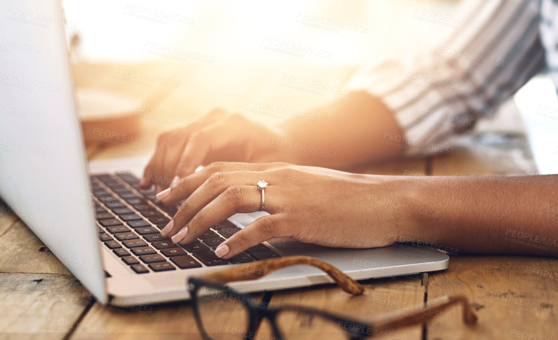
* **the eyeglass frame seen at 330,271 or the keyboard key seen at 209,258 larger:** the eyeglass frame
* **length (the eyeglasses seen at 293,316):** 6 inches
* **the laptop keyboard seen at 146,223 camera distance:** 18 inches
